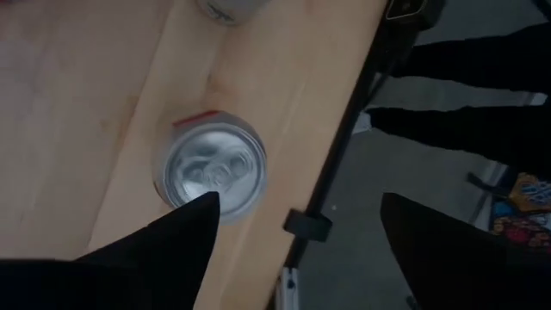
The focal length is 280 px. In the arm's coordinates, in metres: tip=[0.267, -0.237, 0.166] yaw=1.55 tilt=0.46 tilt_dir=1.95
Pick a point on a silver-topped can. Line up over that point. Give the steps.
Silver-topped can: pixel (212, 169)
Where the gripper would land: (258, 178)
Gap right in the picture ≈ -0.025 m
Gap up in the picture ≈ 0.007 m
Picture right, in the arm's axes = (cos(yaw), sin(yaw)) = (cos(1.55), sin(1.55)) = (0.021, 1.000)
Picture up, in the arm's axes = (-sin(yaw), cos(yaw)) = (-1.000, 0.021)
Move = gap right × picture right + gap up × picture up = -0.025 × (0.021, 1.000) + 0.007 × (-1.000, 0.021) = (-0.008, -0.025) m
Target = tip + move = (0.267, -0.237) + (-0.008, -0.025) = (0.259, -0.262) m
Length of the move = √((-0.008)² + (-0.025)²) = 0.026 m
Lined up to begin with (within 0.02 m)? 0.026 ≥ 0.02, so no
